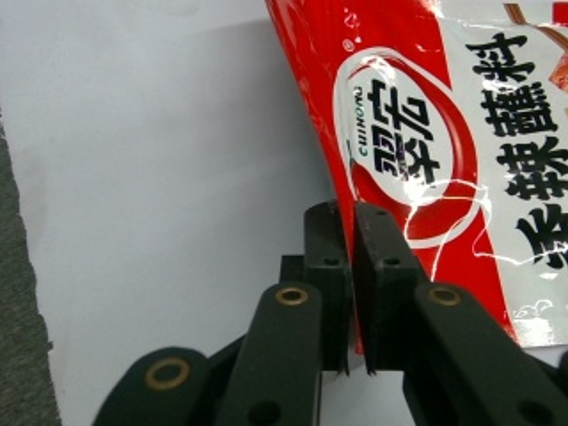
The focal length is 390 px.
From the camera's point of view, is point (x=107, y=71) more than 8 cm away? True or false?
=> true
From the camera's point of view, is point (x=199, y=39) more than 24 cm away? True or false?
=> false
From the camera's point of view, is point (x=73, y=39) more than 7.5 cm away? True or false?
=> true
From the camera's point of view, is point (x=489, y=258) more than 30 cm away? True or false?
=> false
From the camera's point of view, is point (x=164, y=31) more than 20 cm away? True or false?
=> false
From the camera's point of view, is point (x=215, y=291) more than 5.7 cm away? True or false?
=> true
